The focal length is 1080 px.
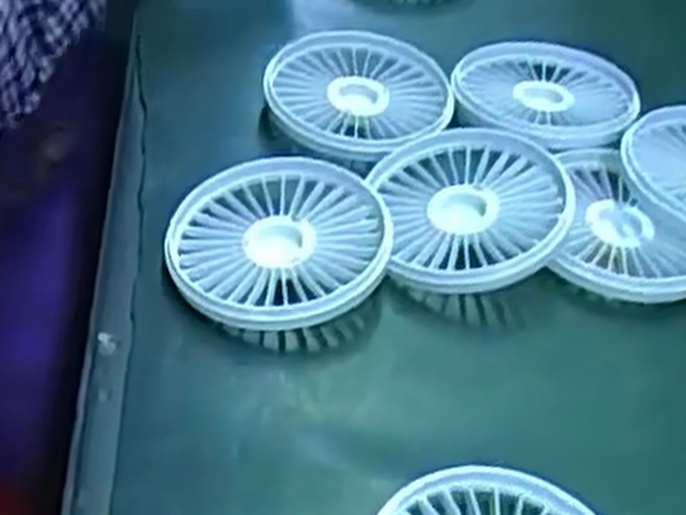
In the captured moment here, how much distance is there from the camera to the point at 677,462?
385 mm

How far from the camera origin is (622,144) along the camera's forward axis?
49.6 centimetres

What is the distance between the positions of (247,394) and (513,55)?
0.264 meters

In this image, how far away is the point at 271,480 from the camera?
367 mm

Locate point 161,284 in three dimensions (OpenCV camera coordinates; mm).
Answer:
(-72, 11, 425)

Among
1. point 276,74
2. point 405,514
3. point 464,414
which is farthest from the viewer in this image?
point 276,74

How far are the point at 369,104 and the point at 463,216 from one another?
0.099m

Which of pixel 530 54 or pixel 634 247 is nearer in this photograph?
pixel 634 247

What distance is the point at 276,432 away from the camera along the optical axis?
0.381m

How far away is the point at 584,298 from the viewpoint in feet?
1.481

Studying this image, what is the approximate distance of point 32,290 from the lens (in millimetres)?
680

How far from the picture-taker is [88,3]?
1.646ft

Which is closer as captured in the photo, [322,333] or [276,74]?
[322,333]

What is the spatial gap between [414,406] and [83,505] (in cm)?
12.2

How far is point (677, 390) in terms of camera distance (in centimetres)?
41.3

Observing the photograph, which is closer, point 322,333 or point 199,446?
point 199,446

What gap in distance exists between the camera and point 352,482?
369 millimetres

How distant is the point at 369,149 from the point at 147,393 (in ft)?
0.531

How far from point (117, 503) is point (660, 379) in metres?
0.208

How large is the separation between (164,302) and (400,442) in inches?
4.25

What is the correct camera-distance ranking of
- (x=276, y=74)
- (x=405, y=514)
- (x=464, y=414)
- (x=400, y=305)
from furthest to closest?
(x=276, y=74), (x=400, y=305), (x=464, y=414), (x=405, y=514)

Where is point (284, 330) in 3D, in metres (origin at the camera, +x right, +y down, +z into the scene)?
(-0.022, 0.027, 0.408)

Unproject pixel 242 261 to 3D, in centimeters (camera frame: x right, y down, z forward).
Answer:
(-4.0, 0.2, 43.0)
